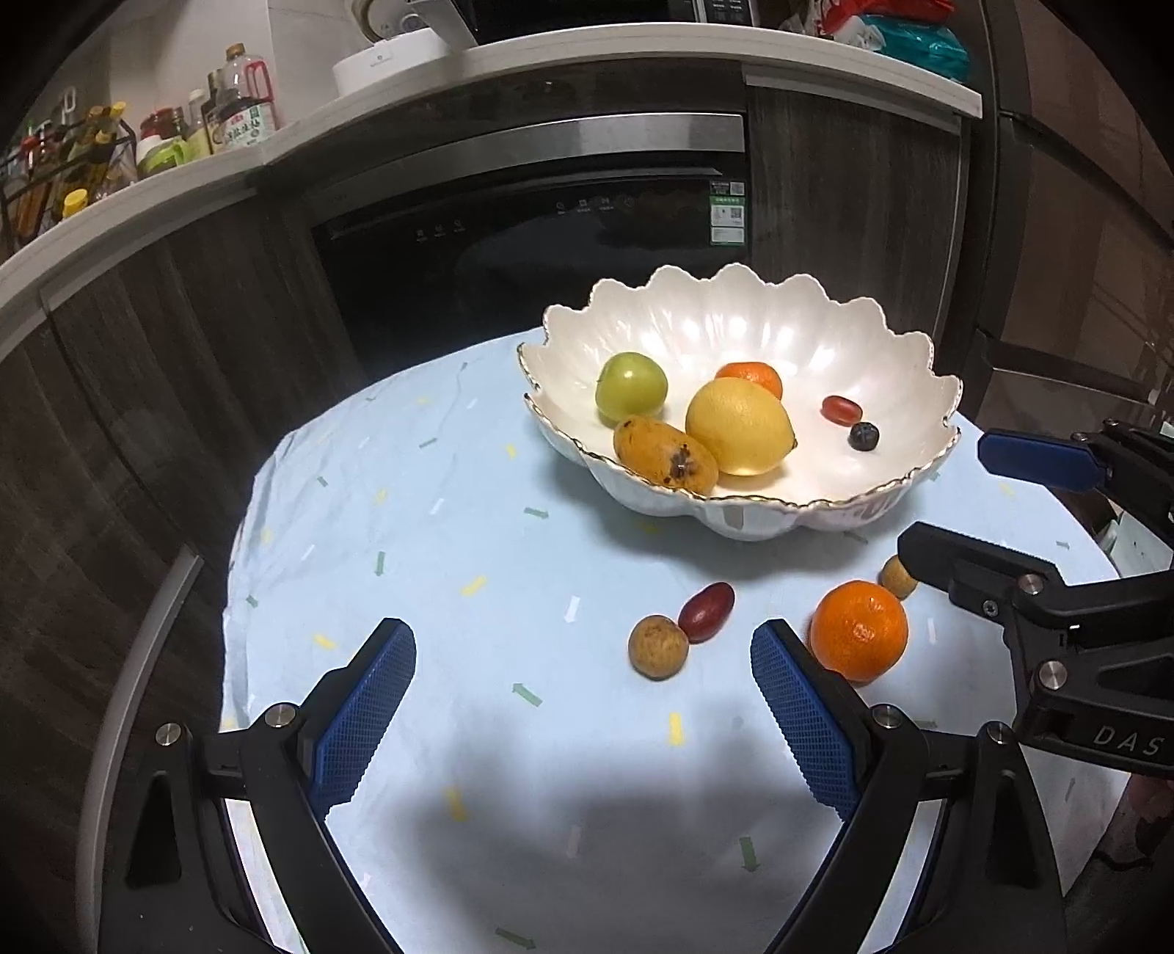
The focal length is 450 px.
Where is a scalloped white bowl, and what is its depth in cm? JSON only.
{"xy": [825, 346], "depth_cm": 31.4}
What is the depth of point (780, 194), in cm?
41.6
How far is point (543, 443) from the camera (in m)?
0.310
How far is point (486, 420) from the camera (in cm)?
33.7
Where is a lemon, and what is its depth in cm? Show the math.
Position in the image: (743, 425)
Opposite edges: (704, 385), (776, 465)
Apparent span = √((776 - 704)² + (465 - 385)²) = 108 px
True span ≈ 5.8 cm
Distance = focal length × true span / apparent span = 450 × 5.8 / 108 = 24.2 cm
